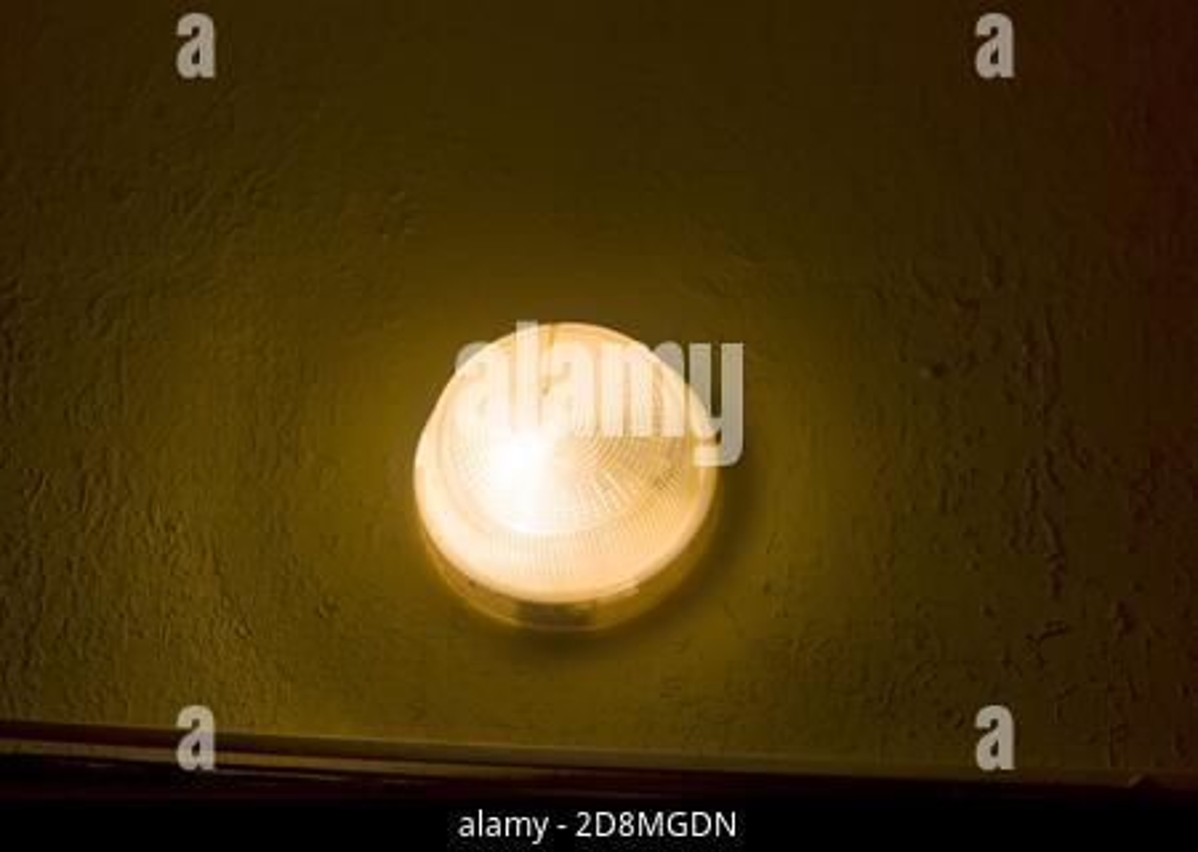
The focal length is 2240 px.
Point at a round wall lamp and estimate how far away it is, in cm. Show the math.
Pixel: (565, 477)
Edges: (547, 627), (584, 326)
Size in the image = sqrt((584 - 547)**2 + (627 - 326)**2) = 303 px
Physical size ~ 25.0 cm
Distance = focal length * physical size / size in the image = 2240 * 25.0 / 303 = 184.8 cm
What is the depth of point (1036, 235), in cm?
196.5
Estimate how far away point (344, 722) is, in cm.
191.2
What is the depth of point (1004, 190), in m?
1.98
